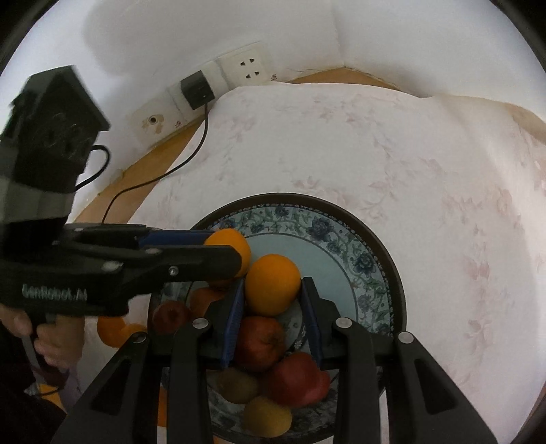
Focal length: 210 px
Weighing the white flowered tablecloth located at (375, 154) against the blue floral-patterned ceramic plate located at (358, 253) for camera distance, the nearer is the blue floral-patterned ceramic plate.
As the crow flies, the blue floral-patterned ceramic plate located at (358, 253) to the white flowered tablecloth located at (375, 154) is 4 inches.
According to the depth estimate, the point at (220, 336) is 3 inches from the camera.
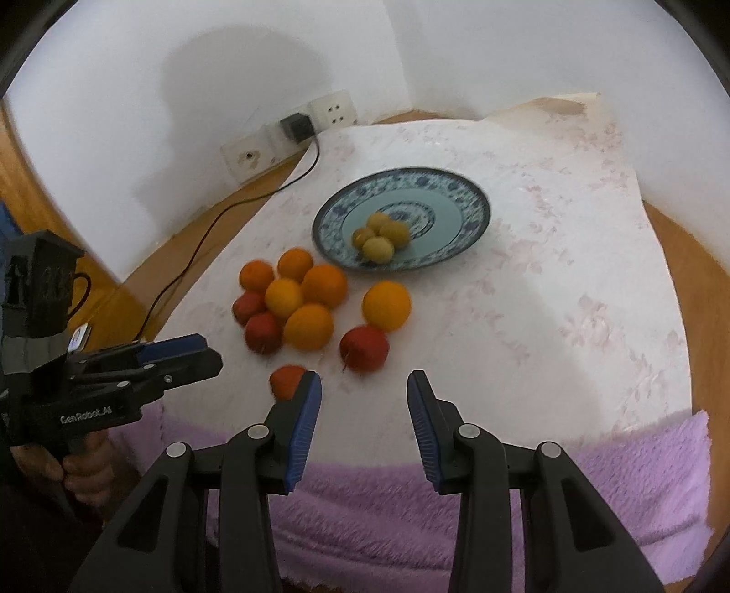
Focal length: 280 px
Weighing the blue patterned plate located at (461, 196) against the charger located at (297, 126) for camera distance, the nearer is the blue patterned plate.
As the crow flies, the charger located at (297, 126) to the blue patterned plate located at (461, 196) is 12 inches.
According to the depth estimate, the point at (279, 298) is 9 inches from the camera.
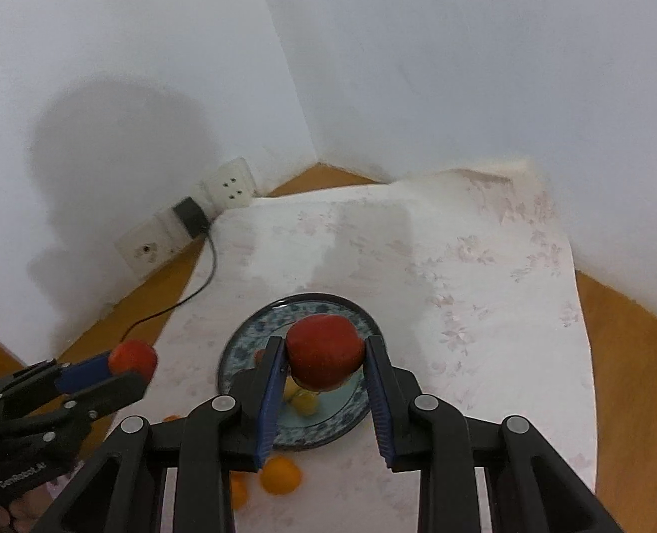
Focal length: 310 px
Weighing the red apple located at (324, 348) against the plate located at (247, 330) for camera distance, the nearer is the red apple.
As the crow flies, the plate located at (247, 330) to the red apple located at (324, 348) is 10 inches.
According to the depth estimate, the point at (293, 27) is 16 inches from the camera.
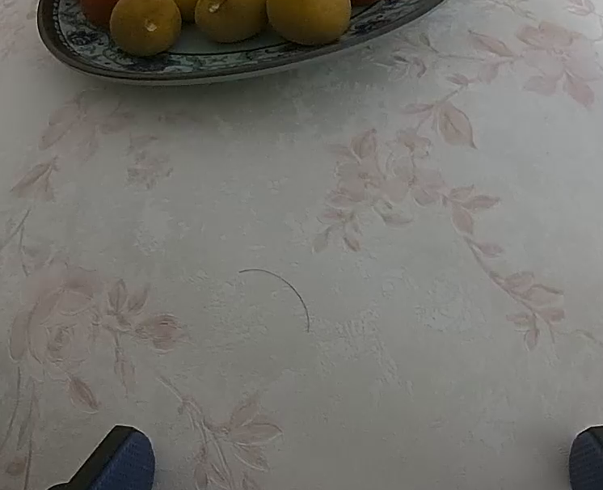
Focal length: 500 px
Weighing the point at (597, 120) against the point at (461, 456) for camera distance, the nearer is the point at (461, 456).
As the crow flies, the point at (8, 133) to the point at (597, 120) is 8 inches.
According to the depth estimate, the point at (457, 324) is 5 inches from the camera.
